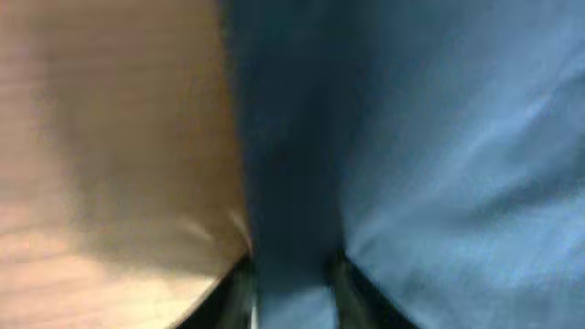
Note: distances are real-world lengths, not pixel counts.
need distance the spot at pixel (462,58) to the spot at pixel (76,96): Approximately 0.101 m.
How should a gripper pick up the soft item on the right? Pinch a fold or the edge gently and lift slowly so it doesn't bunch up or slip.
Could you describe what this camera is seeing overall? It is a very blurry close-up with blue fabric filling the right side and a brownish, light-streaked surface on the left. A soft shadow falls across the brown surface, and dark shapes, perhaps the gripper's tips, show at the bottom edge.
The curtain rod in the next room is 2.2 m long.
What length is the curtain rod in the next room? The curtain rod in the next room is 2.2 m long.
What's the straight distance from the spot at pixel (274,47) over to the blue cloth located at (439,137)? Approximately 0.054 m.
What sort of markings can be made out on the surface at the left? Faint, blurry horizontal streaks
